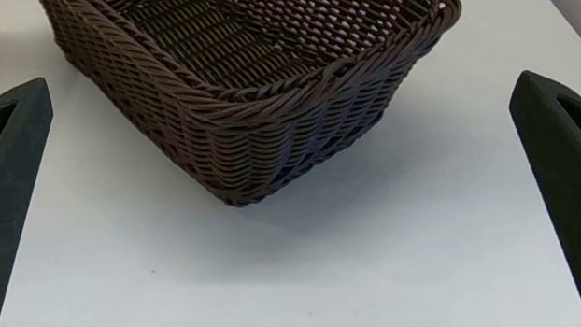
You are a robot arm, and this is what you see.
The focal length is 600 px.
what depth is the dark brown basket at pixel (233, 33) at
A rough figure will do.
Close to 49 centimetres.

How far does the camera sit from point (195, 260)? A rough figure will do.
Estimated at 34 centimetres.

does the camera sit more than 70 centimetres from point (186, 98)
no

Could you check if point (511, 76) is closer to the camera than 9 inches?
no

